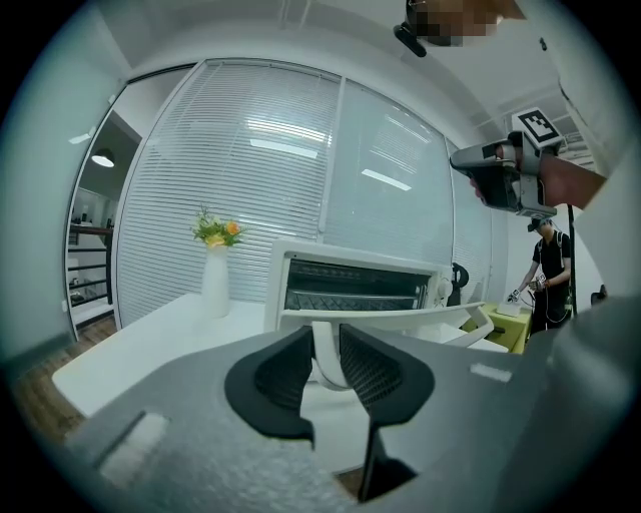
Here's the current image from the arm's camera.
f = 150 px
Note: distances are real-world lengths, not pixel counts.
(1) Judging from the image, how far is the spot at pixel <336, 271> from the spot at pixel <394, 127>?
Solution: 1230mm
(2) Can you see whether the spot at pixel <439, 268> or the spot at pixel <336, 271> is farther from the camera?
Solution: the spot at pixel <439, 268>
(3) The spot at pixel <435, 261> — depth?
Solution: 947mm
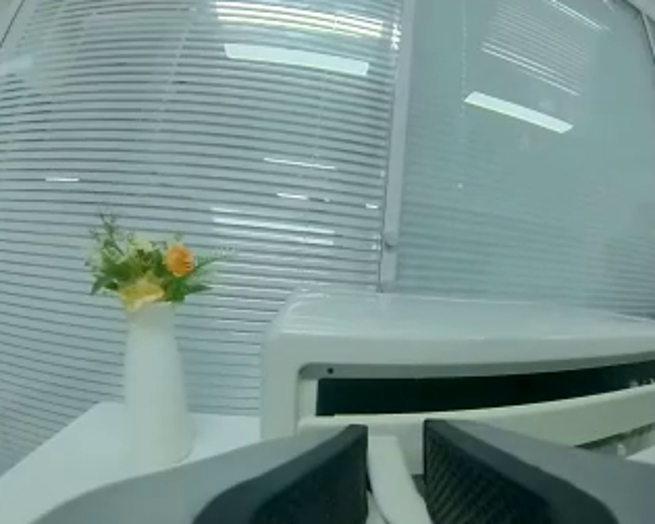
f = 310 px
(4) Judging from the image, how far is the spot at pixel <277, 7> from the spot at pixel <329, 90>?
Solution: 272mm
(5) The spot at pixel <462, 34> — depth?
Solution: 674mm
